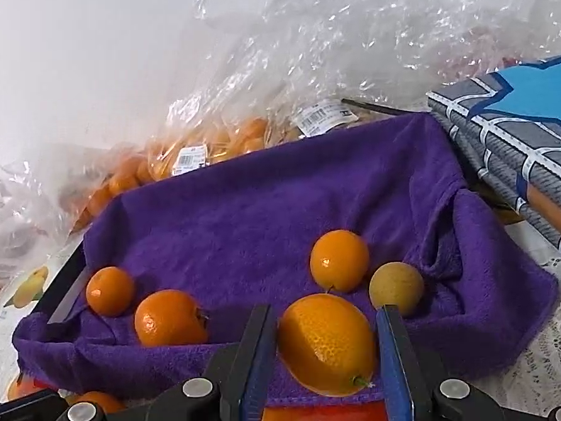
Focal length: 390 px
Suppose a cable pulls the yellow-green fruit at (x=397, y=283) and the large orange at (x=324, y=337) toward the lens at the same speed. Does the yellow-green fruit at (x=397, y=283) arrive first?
no

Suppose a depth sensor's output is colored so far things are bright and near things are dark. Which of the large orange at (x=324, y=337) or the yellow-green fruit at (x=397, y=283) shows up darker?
the large orange

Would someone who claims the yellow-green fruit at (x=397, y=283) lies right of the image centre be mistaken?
no

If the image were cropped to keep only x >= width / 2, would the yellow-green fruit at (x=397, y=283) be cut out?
no

